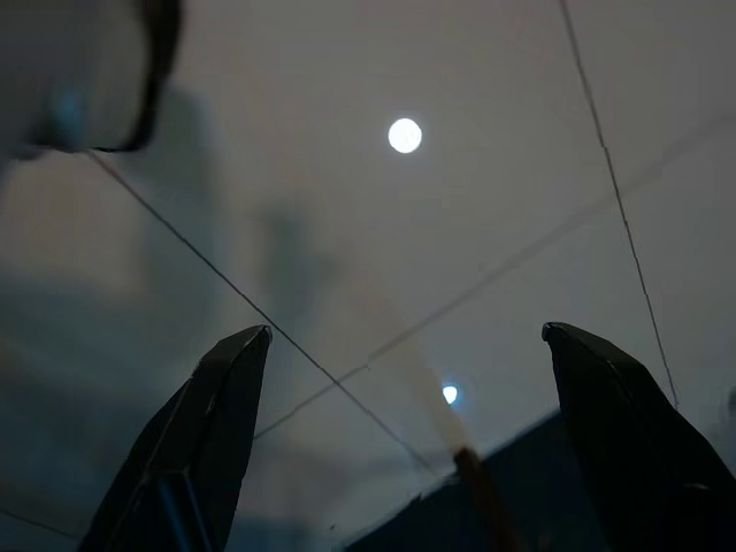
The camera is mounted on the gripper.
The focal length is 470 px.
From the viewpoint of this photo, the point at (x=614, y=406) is 83 mm away.
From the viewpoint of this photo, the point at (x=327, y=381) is 824 mm away.
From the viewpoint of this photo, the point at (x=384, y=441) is 909 mm away.
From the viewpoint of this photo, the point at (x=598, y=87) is 684 mm away.
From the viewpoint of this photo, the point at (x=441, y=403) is 898 mm away.
